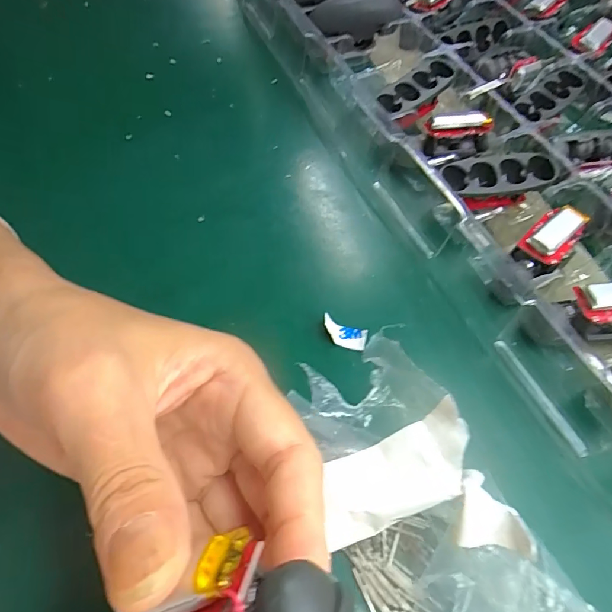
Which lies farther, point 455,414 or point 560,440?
point 560,440

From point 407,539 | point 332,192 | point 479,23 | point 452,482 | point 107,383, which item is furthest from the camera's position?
point 479,23

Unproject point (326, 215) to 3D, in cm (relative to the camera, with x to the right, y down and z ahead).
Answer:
(1.2, -5.4, 27.3)

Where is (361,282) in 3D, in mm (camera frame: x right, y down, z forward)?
(31, -13, 254)

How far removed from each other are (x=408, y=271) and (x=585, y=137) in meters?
0.126

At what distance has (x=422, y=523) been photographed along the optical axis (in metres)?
0.186

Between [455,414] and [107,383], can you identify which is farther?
[455,414]

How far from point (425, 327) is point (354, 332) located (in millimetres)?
42

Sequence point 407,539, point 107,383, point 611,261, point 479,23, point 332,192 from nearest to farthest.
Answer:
point 107,383 → point 407,539 → point 611,261 → point 332,192 → point 479,23

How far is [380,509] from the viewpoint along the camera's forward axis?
151 millimetres

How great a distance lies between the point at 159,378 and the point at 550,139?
246 mm

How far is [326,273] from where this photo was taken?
0.255 m

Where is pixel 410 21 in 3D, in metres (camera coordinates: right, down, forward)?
(0.073, -0.200, 0.321)

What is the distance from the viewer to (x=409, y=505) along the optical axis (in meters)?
0.150

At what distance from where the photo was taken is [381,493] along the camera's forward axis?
0.504ft

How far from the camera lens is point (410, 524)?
0.186 metres

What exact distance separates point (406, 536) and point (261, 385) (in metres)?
0.097

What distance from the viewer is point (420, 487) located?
15.2cm

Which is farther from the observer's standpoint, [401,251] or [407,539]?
[401,251]

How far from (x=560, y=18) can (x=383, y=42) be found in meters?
0.130

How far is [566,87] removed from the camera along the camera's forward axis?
11.15 inches

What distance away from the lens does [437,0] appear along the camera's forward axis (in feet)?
1.101

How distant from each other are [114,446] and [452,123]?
0.246 m
